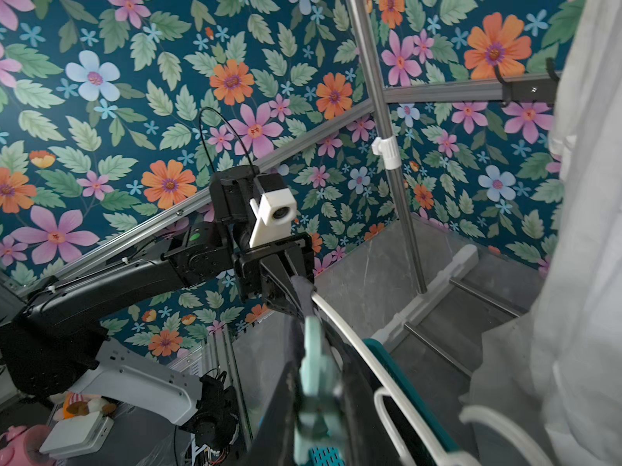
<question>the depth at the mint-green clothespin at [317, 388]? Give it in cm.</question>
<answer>~8.4 centimeters</answer>
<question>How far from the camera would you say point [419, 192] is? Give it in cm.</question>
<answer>~86.0 centimeters</answer>
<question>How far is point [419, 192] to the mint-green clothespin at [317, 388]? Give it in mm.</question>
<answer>~871 millimeters</answer>
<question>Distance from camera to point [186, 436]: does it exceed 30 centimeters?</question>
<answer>Yes</answer>
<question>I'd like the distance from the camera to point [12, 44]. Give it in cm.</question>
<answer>~48.0 centimeters</answer>
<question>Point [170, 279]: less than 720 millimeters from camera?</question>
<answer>Yes</answer>
